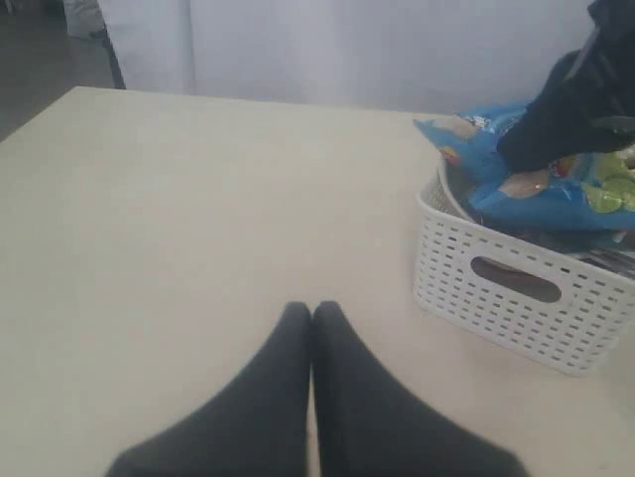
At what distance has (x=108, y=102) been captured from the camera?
2.004ft

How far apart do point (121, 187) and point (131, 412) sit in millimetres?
243

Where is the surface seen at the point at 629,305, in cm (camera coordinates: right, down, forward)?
(16.7, 4.7, 26.2)

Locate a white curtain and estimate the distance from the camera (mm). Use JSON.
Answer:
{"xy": [347, 51], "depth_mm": 716}

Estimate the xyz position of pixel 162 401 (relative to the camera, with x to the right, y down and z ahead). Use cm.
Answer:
(-8.8, 10.6, 28.2)

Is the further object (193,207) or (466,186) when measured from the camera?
(193,207)

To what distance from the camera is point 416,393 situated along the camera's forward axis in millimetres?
294

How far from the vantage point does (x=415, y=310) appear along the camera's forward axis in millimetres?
348

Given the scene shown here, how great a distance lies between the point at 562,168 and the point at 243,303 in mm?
219

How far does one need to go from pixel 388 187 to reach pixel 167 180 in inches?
8.47

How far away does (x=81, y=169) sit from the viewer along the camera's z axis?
483mm

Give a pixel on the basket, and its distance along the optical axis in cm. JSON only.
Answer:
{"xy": [516, 288], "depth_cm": 29.5}

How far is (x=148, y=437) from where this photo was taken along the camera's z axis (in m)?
0.265

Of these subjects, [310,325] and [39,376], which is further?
[39,376]

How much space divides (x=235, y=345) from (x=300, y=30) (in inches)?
20.79

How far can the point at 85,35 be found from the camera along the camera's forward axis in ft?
3.035

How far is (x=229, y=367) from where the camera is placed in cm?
30.3

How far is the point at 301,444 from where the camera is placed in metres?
0.061

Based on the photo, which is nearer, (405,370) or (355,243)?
(405,370)
